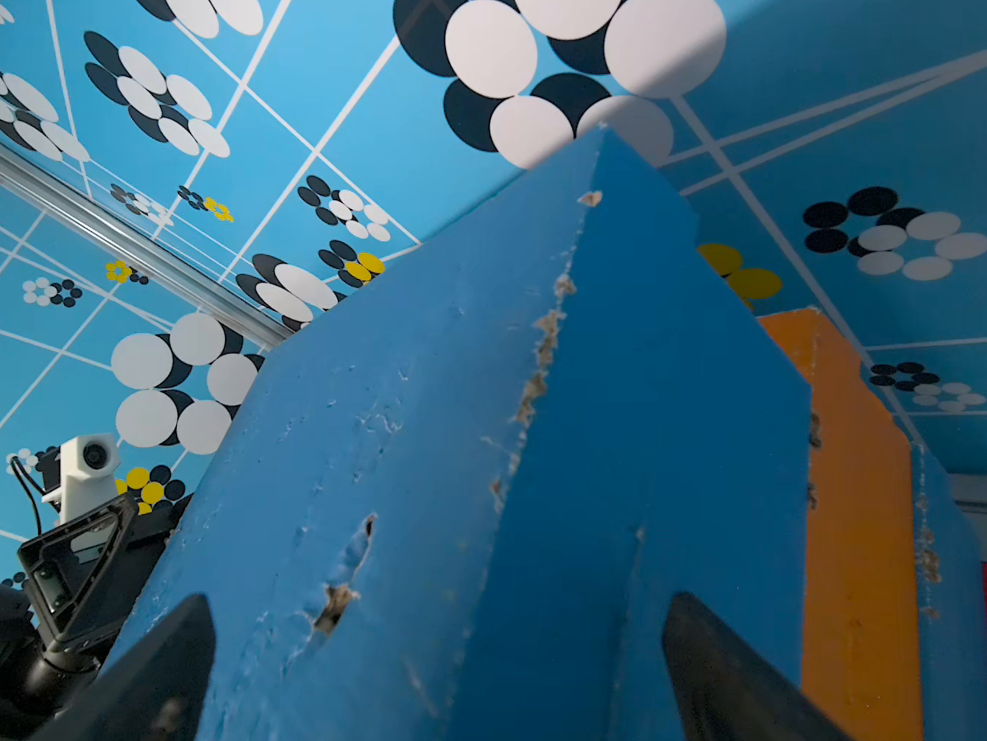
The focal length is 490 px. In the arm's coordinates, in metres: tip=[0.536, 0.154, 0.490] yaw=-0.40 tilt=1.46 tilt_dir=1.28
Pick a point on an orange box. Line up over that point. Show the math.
Orange box: at (861, 672)
Spot straight below the gripper: (427, 621)
Gap right in the picture ≈ 0.041 m
Gap up in the picture ≈ 0.022 m, ignoring height (the point only appears below the landing spot because of the viewpoint)
Picture right, in the arm's axes = (cos(yaw), sin(yaw)) = (cos(-0.40), sin(-0.40)) = (0.921, -0.389)
Picture up, in the arm's axes = (-sin(yaw), cos(yaw)) = (0.389, 0.921)
Move = gap right × picture right + gap up × picture up = 0.041 × (0.921, -0.389) + 0.022 × (0.389, 0.921) = (0.046, 0.004) m
Target = tip + move = (0.536, 0.154) + (0.046, 0.004) = (0.582, 0.158) m
Length of the move = √(0.046² + 0.004²) = 0.046 m
Lined up before moving (within 0.02 m)? 0.046 ≥ 0.02, so no
